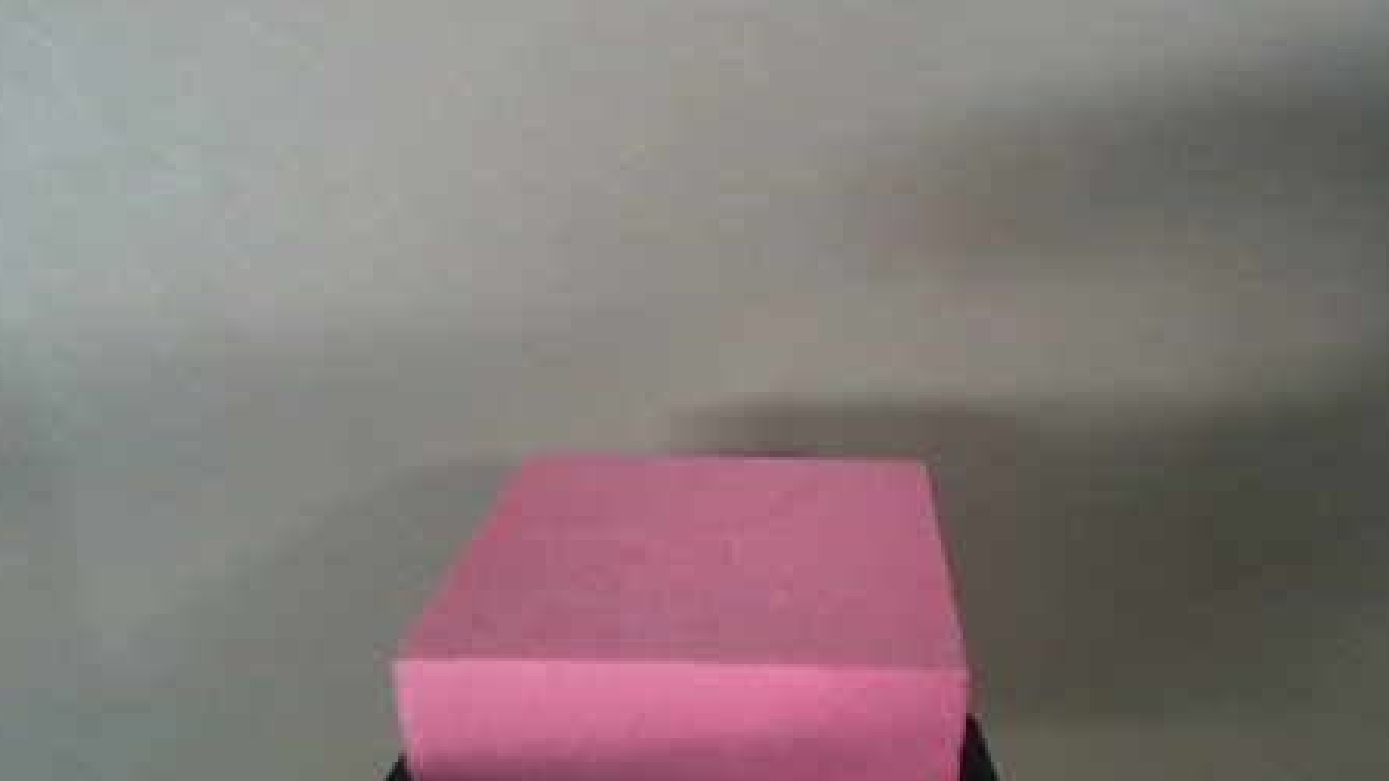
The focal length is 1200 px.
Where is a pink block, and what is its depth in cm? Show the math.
Position in the image: (683, 680)
Opposite edges: (412, 770), (955, 770)
Apparent size = 955 - 412 = 543 px
Physical size: about 5.8 cm
Distance = focal length * physical size / apparent size = 1200 * 5.8 / 543 = 12.8 cm
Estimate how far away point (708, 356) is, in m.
0.219
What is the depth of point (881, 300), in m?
0.217
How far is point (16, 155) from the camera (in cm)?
21.1
